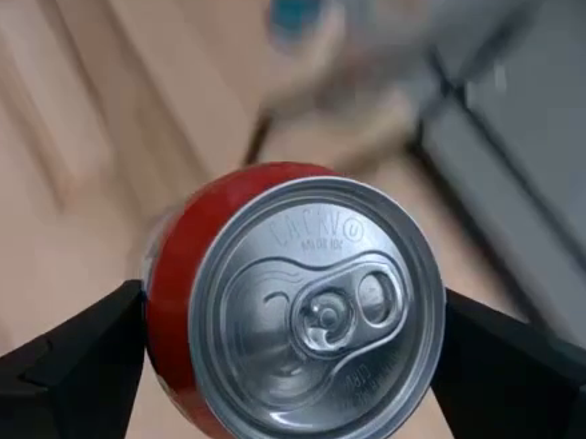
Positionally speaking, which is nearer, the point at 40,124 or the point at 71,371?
the point at 71,371

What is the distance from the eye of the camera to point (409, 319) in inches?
3.54

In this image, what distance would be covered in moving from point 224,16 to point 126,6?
0.09 metres

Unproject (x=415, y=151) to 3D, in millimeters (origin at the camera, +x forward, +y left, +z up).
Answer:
(442, -119, 67)

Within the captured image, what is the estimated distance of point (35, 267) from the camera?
31.9cm

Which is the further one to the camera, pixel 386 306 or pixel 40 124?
pixel 40 124

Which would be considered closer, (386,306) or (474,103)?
(386,306)

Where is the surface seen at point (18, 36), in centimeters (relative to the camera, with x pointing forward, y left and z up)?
(38.0, 25.9, 17.3)

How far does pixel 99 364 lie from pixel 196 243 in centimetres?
2.7

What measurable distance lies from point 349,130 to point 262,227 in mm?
320

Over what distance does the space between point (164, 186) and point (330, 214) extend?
0.31 m

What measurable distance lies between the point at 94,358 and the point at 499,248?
42.8 centimetres

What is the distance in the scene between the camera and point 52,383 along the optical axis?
57 mm

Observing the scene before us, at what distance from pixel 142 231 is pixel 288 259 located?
0.30 m

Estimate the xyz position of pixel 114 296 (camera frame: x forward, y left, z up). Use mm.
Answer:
(91, 39, -17)

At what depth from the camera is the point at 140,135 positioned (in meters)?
0.38

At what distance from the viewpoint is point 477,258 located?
434 mm

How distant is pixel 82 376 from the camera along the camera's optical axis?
0.214 feet

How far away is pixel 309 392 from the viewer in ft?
0.27

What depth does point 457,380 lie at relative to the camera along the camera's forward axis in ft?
0.29

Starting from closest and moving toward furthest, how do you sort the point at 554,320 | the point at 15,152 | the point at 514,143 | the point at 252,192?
the point at 252,192, the point at 15,152, the point at 554,320, the point at 514,143

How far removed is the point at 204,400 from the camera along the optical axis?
0.08m

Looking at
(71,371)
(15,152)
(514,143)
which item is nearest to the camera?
(71,371)
